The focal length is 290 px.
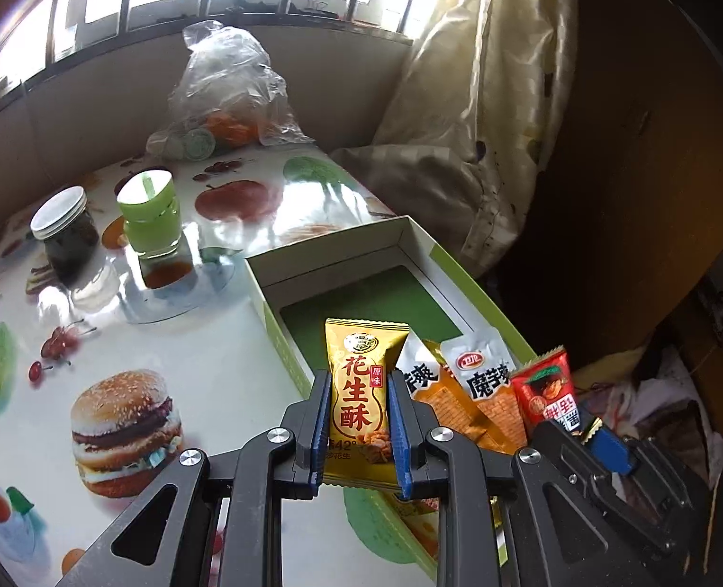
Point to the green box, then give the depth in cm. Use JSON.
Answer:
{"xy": [358, 291], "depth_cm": 22.7}

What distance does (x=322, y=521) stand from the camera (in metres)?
0.122

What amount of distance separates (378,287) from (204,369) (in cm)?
14.5

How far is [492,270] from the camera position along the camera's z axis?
679 millimetres

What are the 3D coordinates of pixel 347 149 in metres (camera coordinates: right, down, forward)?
(-0.029, -0.309, 0.572)

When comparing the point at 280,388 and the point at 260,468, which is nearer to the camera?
the point at 260,468

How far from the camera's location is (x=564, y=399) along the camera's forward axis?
12.2 cm

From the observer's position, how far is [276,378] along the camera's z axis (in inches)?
6.77

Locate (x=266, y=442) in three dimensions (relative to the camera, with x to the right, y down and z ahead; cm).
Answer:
(-2.7, 4.2, 7.2)

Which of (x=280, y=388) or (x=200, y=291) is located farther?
(x=200, y=291)

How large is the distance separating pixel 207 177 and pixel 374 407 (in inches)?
13.13

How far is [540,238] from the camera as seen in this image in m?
0.695

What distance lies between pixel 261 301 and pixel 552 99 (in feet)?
1.975

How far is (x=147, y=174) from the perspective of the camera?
18.3cm

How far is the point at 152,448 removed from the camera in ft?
0.397

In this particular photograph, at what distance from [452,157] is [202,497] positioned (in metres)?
0.600

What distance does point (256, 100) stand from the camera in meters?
0.280

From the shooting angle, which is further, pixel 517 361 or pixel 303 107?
pixel 303 107

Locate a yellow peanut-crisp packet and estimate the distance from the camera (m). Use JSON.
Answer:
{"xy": [361, 395], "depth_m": 0.105}
